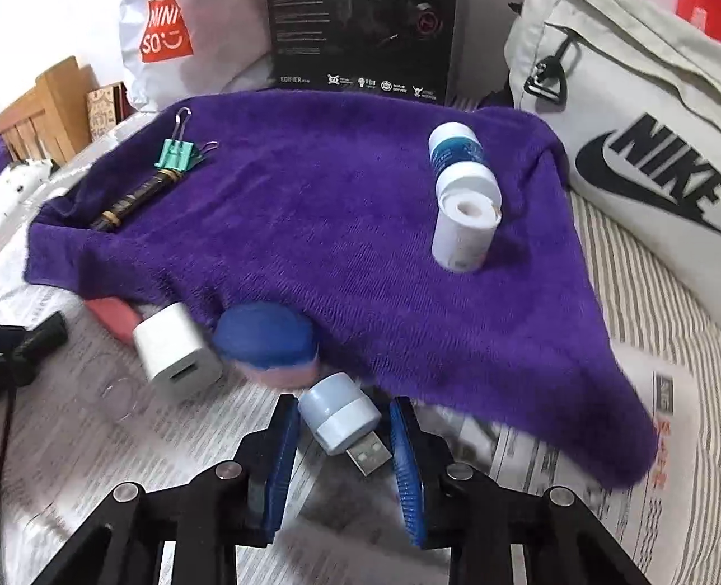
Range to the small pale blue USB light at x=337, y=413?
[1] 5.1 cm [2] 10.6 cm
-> 2
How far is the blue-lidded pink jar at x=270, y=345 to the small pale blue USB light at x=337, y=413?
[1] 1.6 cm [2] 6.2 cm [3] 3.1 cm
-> 3
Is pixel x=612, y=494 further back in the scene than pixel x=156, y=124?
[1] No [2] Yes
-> 1
